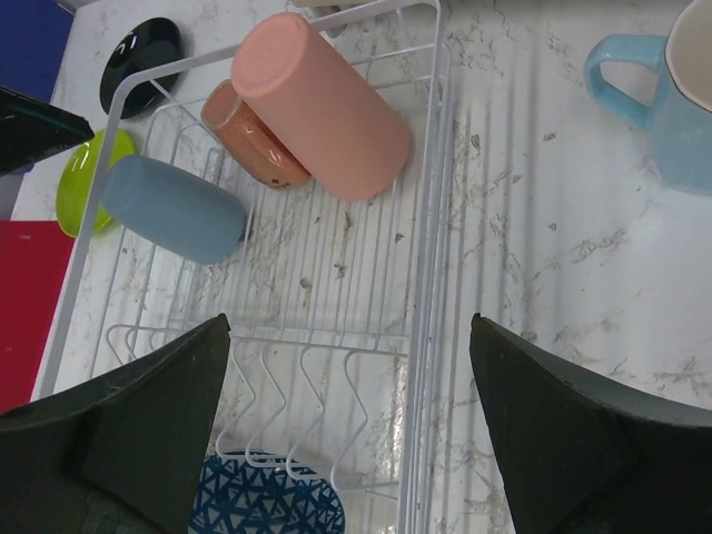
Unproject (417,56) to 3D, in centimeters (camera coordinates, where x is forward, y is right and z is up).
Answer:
(40.3, 5.9, 19.7)

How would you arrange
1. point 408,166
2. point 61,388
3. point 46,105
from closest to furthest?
point 46,105 < point 408,166 < point 61,388

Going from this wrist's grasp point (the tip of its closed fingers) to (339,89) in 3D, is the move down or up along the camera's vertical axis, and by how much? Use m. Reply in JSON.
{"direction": "up", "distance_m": 0.135}

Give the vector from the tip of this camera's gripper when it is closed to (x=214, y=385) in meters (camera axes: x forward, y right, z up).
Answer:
(-0.016, -0.041, -0.015)

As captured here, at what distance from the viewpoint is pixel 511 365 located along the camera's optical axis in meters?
0.110

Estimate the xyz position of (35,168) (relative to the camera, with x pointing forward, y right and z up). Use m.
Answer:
(0.661, -0.490, 0.153)

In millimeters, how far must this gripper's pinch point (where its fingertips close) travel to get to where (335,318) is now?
225

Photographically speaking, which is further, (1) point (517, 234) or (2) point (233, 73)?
(1) point (517, 234)

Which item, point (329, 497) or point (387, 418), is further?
point (387, 418)

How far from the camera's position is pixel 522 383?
0.103m

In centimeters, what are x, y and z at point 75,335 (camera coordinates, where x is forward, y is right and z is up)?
(52.3, -33.9, -8.2)

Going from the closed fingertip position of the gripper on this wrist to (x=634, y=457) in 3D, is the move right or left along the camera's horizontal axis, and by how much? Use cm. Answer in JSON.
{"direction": "right", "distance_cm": 4.3}

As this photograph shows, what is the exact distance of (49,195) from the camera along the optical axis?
2.055 feet

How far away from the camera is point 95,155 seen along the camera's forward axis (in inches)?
22.47

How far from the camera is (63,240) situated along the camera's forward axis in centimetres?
57.8

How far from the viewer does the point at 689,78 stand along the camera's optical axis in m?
0.200

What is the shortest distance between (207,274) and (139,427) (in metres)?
0.380

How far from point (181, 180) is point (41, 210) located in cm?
40.5

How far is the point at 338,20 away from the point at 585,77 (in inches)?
6.49

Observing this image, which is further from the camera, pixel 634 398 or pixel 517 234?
pixel 517 234

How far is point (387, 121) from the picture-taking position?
1.070ft

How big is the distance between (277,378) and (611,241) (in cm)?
28.4

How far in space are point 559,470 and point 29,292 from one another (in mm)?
693

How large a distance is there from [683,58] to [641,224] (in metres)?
0.117

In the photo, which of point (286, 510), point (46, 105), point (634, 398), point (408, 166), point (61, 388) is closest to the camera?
point (634, 398)

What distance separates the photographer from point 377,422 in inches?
13.18

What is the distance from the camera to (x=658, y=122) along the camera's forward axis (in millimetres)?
237
